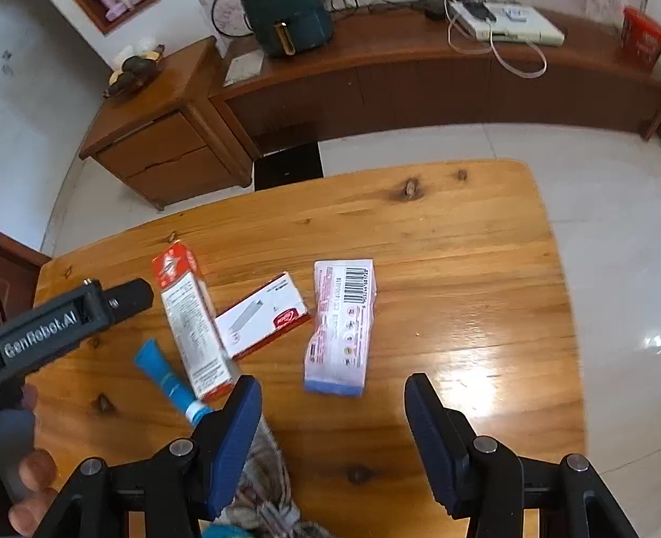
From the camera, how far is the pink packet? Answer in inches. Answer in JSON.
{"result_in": 8.3}
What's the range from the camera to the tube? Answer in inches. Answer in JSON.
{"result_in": 9.6}
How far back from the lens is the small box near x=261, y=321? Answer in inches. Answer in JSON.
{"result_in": 9.2}
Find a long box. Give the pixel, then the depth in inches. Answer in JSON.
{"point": [192, 321], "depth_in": 9.5}
